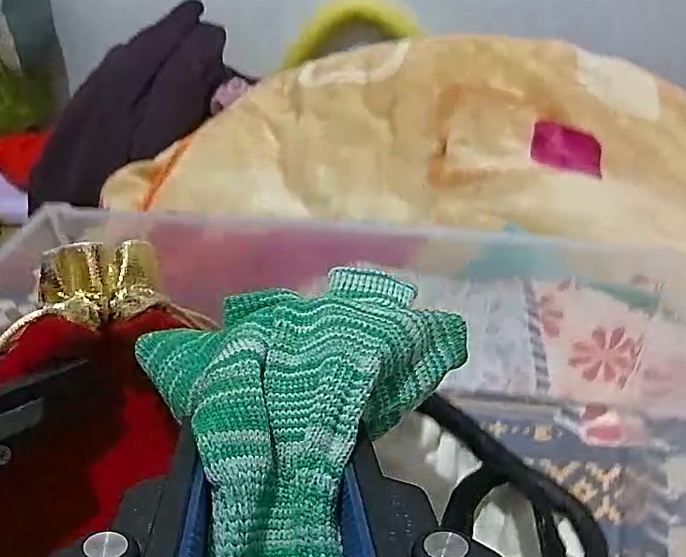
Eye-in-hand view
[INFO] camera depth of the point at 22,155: 974 mm
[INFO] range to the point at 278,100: 745 mm
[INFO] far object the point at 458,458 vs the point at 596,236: the point at 596,236
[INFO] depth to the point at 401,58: 704 mm
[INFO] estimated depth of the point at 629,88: 645 mm
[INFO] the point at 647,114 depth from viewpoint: 626 mm
